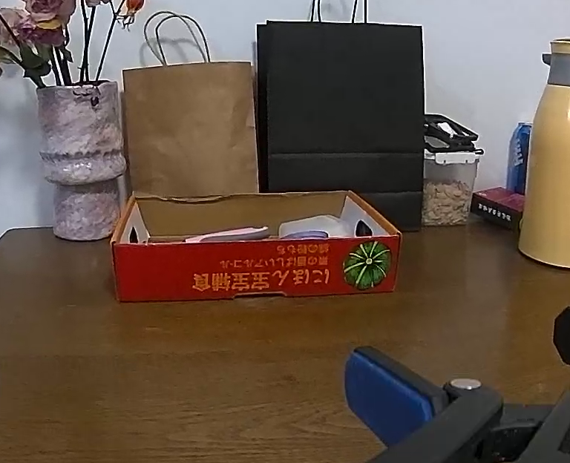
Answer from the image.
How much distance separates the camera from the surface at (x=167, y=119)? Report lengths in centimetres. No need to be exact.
Roughly 85 centimetres.

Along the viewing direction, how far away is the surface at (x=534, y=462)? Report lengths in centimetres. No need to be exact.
Roughly 7 centimetres.

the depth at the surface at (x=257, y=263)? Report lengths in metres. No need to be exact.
Roughly 0.62 metres.

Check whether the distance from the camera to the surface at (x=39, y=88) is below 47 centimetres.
No.

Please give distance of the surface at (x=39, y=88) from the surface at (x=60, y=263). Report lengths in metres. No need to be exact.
Roughly 0.27 metres.

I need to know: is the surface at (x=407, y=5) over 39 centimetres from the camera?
Yes.

